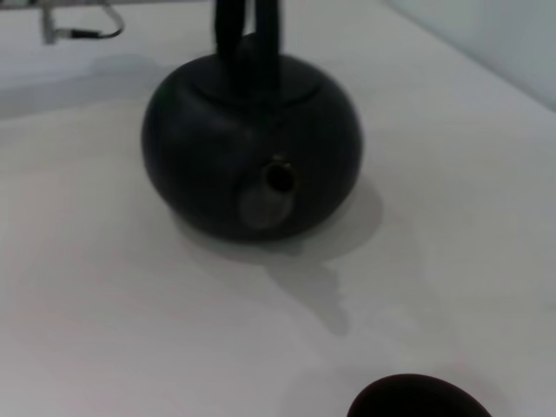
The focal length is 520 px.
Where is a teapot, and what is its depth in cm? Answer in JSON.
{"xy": [253, 143], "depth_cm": 26.5}
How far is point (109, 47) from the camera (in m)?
0.558
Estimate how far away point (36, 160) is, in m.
0.381
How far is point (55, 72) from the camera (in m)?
0.502
